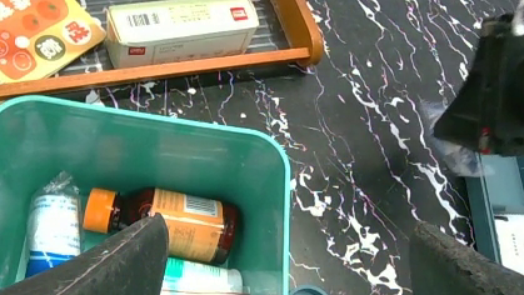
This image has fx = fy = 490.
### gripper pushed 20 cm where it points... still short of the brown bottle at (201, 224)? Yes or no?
No.

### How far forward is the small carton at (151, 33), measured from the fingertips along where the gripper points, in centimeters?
22.9 cm.

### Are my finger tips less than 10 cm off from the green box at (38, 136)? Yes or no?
No.

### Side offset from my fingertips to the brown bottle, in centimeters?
Left by 5.7 cm.

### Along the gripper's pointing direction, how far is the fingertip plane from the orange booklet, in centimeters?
24.0 cm.

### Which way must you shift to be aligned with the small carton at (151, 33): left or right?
Left.

